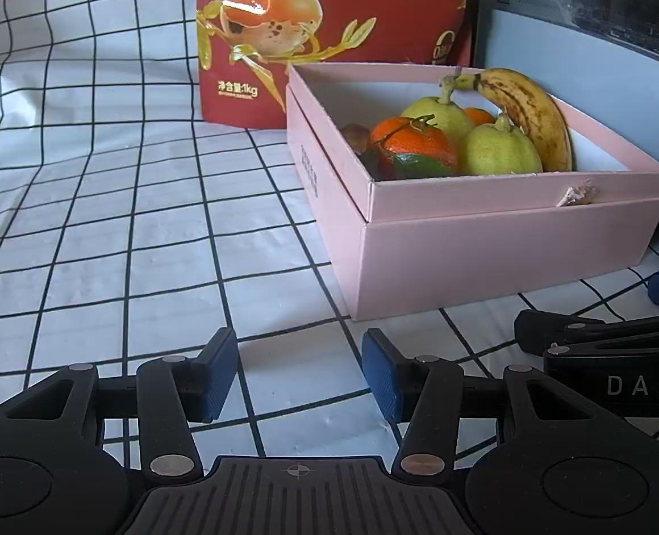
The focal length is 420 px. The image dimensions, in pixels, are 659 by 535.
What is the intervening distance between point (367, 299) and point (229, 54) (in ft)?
0.851

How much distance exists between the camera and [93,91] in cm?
31.2

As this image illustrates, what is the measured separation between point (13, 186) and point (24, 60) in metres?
0.131

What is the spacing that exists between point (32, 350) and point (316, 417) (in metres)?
0.129

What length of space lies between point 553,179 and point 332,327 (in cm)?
11.6

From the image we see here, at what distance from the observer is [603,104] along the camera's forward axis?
0.258 m

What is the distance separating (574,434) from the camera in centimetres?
6.6

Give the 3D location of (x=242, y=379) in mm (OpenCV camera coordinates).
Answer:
(-33, 44, 158)

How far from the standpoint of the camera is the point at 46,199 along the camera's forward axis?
0.258 m

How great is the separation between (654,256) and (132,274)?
328 mm

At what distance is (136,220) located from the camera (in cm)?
23.9

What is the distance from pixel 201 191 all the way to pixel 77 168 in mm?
127

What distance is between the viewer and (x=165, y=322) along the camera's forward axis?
178 mm

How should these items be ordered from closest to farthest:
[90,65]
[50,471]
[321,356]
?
[50,471]
[321,356]
[90,65]

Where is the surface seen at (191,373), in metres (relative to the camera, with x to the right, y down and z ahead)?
(-0.032, 0.025, 0.093)

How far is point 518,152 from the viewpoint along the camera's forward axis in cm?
18.8

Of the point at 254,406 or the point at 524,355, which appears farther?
the point at 524,355

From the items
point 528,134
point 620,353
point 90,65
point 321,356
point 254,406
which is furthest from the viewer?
point 90,65

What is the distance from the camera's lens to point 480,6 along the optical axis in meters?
0.351

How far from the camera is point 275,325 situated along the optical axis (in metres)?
0.182

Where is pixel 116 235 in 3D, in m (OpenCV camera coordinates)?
(-0.124, -0.018, 0.226)

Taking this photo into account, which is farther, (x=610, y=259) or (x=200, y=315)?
(x=610, y=259)

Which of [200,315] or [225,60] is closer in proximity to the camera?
[200,315]
